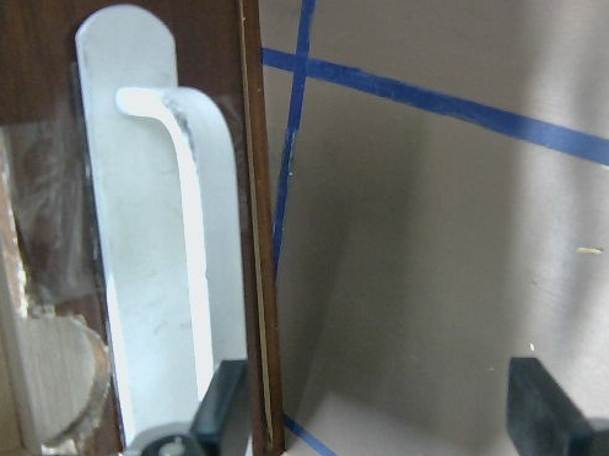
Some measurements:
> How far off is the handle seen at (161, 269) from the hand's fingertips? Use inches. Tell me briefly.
From the fingertips, the distance to the handle seen at (161, 269) comes to 2.7 inches.
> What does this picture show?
A white handle on a long white plate is fixed to a dark brown board, beside a greyish floor marked with blue lines, with dark gripper fingers at the bottom edge.
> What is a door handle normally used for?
It is used to open or close a door by hand.
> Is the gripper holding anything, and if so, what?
Nothing that can be seen
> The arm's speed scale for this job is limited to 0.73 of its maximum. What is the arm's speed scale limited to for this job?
It is limited to 0.73 of its maximum.
